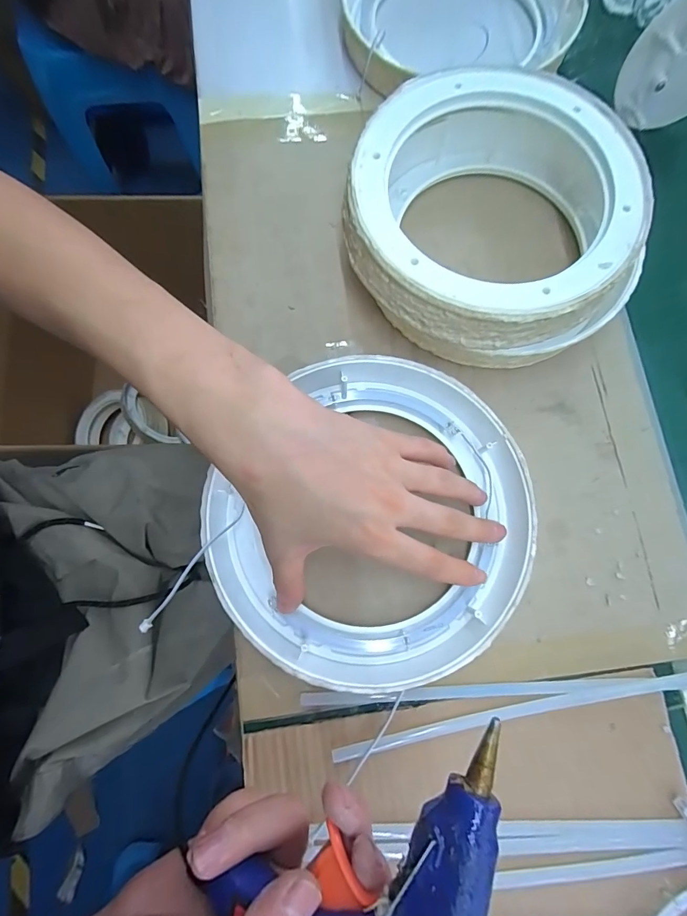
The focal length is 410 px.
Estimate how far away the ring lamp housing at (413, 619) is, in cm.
28.0
